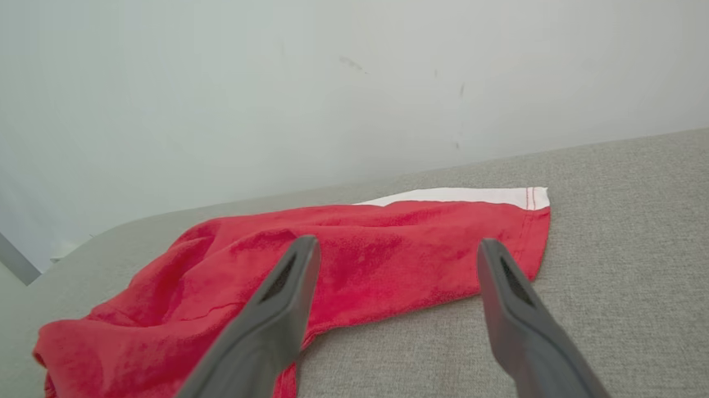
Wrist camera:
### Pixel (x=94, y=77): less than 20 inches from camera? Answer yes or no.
No

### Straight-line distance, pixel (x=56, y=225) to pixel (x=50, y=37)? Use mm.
567 millimetres

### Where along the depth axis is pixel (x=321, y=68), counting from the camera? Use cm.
64.4 centimetres

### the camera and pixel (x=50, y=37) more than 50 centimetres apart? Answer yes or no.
Yes

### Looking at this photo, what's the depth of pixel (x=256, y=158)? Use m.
0.798 metres

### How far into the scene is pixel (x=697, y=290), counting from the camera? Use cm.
18.4 centimetres

